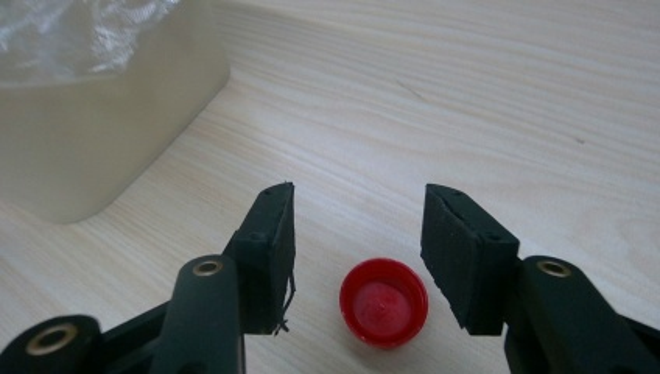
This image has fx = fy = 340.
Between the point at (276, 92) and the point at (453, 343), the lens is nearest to the point at (453, 343).
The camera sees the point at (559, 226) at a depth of 0.148 m.
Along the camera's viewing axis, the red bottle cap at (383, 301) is 0.136 m out.
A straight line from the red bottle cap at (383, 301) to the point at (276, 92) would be 0.137 m long.
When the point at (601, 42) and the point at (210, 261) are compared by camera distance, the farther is the point at (601, 42).
